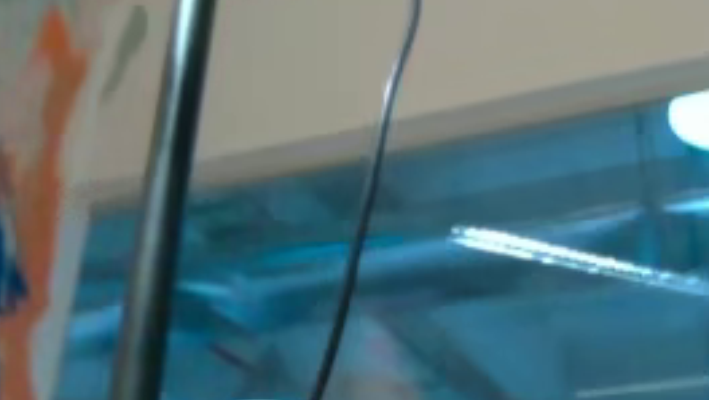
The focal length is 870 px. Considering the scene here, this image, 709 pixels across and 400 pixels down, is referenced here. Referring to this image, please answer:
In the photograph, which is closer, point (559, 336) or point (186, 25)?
point (186, 25)

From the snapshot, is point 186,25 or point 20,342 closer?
point 186,25

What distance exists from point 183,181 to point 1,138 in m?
1.297

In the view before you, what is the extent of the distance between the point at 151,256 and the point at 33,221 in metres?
1.322

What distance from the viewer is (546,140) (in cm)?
143.5

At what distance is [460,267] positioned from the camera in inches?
56.22

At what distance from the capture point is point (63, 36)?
1.769m

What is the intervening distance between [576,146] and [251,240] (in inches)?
23.56

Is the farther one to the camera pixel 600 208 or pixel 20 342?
pixel 20 342

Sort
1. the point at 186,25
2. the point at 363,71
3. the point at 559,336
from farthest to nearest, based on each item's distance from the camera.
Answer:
the point at 363,71 → the point at 559,336 → the point at 186,25

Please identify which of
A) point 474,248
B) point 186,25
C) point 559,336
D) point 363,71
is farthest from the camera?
point 363,71

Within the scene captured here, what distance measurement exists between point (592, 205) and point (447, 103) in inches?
12.07

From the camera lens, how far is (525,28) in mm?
1483

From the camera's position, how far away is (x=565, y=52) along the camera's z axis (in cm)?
142.8

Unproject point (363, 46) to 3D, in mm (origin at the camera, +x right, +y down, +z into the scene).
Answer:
(22, -280, 1598)

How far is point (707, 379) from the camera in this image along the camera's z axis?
1.173 m

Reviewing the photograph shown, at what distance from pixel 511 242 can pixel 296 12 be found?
64.6 cm

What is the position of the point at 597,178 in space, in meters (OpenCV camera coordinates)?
(0.398, -0.035, 1.387)

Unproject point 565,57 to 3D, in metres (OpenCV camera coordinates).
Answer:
(0.354, -0.237, 1.424)

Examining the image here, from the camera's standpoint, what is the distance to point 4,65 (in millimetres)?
1602

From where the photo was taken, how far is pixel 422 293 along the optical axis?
4.711 ft

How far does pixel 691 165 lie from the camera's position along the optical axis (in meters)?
1.319

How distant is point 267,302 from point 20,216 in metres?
0.454
